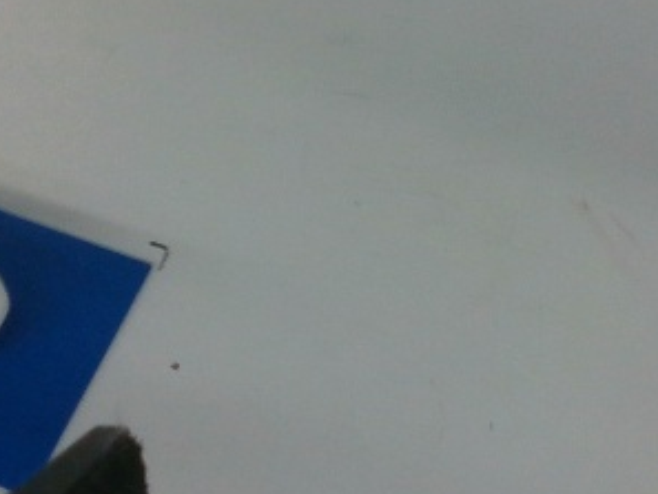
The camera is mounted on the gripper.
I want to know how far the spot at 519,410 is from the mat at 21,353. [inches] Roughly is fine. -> 8 in
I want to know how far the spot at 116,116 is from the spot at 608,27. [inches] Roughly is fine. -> 9 in
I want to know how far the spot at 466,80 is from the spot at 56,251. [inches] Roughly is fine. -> 8 in
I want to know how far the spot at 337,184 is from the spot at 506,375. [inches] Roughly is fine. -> 4 in
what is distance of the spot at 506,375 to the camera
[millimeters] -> 397 mm
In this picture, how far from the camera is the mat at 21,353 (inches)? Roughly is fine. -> 16 in
